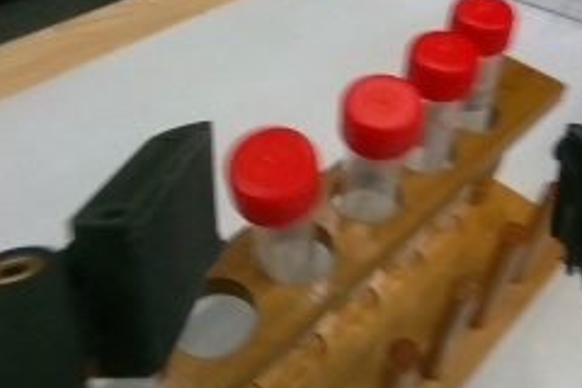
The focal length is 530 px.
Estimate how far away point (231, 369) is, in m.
0.127
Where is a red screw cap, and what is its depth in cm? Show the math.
Location: (275, 163)
Opposite edges: (265, 128), (284, 223)
Size in pixels = √((284 − 265)² + (223 − 128)²) = 97 px
Real size ≈ 2.2 cm
Distance = focal length × real size / size in pixels = 530 × 2.2 / 97 = 12.0 cm
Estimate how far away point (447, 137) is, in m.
0.166
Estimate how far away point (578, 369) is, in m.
0.217
